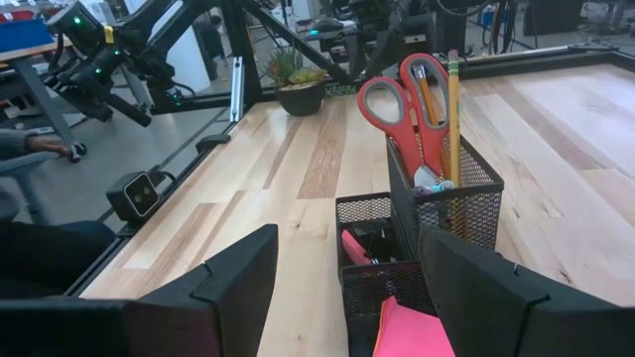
[request] Aligning with the scissors. Lateral correction? Vertical correction? A rough figure will do.
[reply] 2 in to the right and 0 in up to line up with the scissors.
[request] what sideways move puts the gripper in line with the organizer @ 461,209? A rough figure will do.
[reply] 3 in to the right or so.
[request] How far past the fingertips, in the pointing direction, is the organizer @ 461,209? A rough figure will do.
[reply] Something like 3 in.
[request] Would the gripper still be short of the scissors after advancing 14 in in the direction it points? Yes or no?
[reply] No
